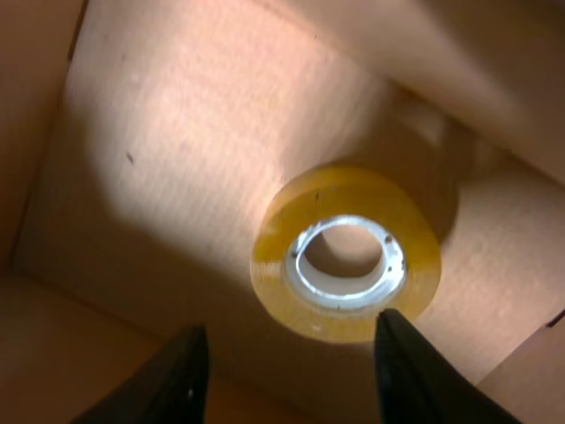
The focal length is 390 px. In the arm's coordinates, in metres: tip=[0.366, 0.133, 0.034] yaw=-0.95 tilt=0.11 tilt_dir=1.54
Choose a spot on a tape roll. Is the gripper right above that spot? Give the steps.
Tape roll: pixel (346, 251)
Spot straight below the gripper: (288, 289)
Error right in the image ≈ 0.018 m
Error up in the image ≈ 0.005 m
Image right, in the arm's axes = (cos(yaw), sin(yaw)) = (cos(-0.95), sin(-0.95)) = (0.582, -0.813)
Image up, in the arm's axes = (-sin(yaw), cos(yaw)) = (0.813, 0.582)
Move = error right * image right + error up * image up = 0.018 * (0.582, -0.813) + 0.005 * (0.813, 0.582) = (0.015, -0.012) m
New position = tip + move = (0.366, 0.133) + (0.015, -0.012) = (0.381, 0.121) m
Length of the move = sqrt(0.015^2 + (-0.012)^2) = 0.019 m
Lined up (within 0.02 m)? 0.019 < 0.02, so yes
